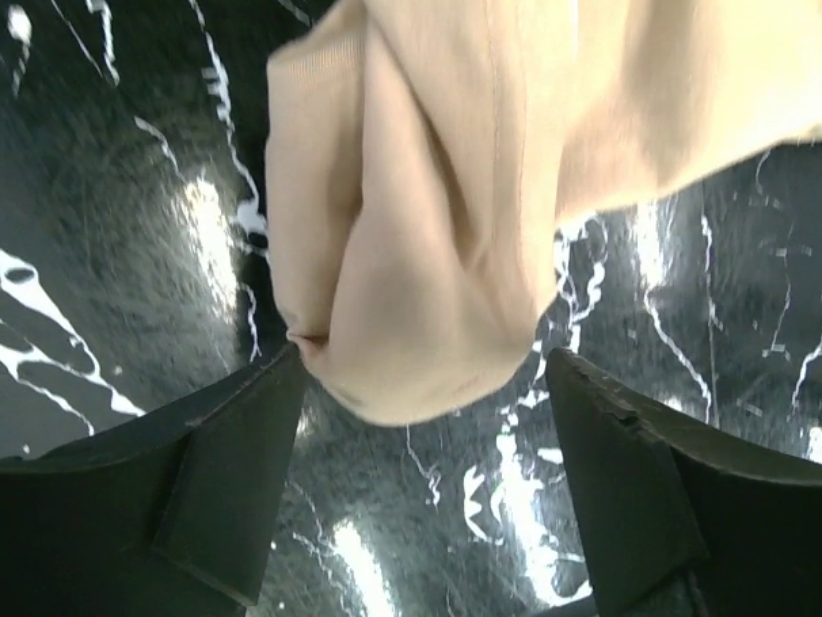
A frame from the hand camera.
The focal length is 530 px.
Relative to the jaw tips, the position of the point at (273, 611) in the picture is lower.
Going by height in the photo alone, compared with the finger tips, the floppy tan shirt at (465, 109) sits higher.
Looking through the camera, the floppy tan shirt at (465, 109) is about 119 mm away.
